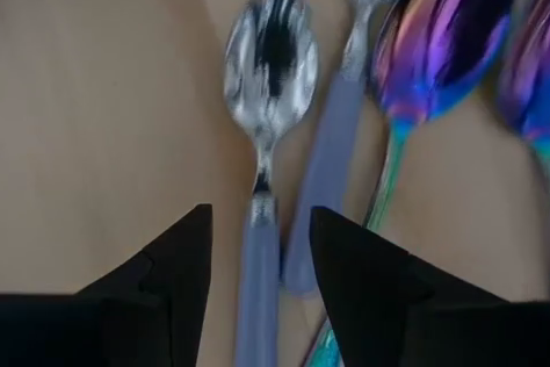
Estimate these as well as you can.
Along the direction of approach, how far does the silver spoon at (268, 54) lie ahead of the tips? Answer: about 4.0 centimetres
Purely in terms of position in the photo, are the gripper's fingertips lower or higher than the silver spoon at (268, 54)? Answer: lower
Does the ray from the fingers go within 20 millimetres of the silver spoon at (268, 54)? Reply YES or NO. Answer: NO
